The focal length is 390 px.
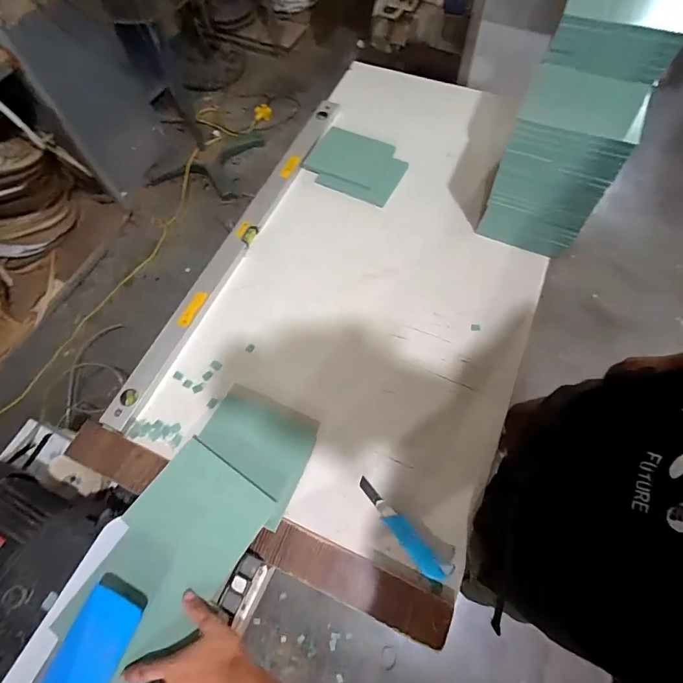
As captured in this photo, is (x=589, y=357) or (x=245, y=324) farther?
(x=589, y=357)

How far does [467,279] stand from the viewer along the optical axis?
884 millimetres

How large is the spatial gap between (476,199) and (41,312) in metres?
1.886

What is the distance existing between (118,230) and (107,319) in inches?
20.06

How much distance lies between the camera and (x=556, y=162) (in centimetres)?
70.6

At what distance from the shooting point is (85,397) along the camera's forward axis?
1675mm

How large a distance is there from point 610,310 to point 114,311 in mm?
2392

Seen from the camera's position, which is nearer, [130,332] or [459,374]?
[459,374]

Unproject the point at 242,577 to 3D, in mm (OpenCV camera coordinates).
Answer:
(-150, 358, 599)

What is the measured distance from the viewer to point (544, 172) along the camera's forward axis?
0.729 meters

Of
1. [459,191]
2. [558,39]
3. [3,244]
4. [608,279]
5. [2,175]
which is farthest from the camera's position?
[608,279]

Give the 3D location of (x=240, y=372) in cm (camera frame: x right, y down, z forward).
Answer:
(-20.6, 6.4, 80.2)

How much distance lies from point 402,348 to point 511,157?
0.409 meters

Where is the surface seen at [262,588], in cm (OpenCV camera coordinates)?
(-12.5, 39.1, 62.6)

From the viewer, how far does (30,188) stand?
169.9 cm

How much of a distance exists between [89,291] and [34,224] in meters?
0.362

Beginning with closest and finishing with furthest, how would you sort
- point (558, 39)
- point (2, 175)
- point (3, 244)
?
point (558, 39) < point (2, 175) < point (3, 244)

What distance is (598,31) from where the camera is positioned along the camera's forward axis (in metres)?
0.658

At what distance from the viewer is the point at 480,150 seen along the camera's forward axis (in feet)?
3.178

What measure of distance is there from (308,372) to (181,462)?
28.6 cm

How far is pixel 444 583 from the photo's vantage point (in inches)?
24.75

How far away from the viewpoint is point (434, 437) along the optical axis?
2.446 ft

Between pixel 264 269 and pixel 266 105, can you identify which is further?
pixel 266 105
